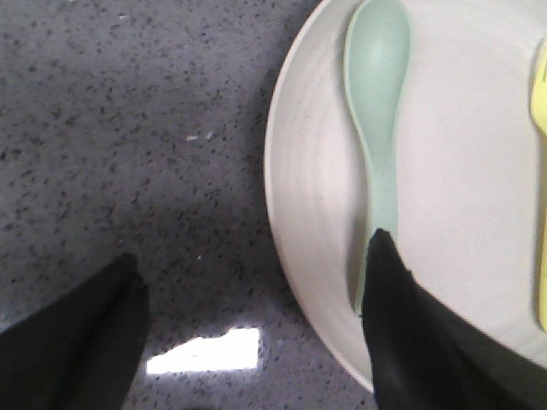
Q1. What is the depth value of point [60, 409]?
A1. 2.9 in

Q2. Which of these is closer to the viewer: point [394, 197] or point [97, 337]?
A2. point [97, 337]

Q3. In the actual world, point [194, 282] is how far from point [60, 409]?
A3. 5.2 in

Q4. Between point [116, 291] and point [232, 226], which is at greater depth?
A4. point [232, 226]

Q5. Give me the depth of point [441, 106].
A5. 9.7 in

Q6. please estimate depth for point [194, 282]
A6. 8.0 in

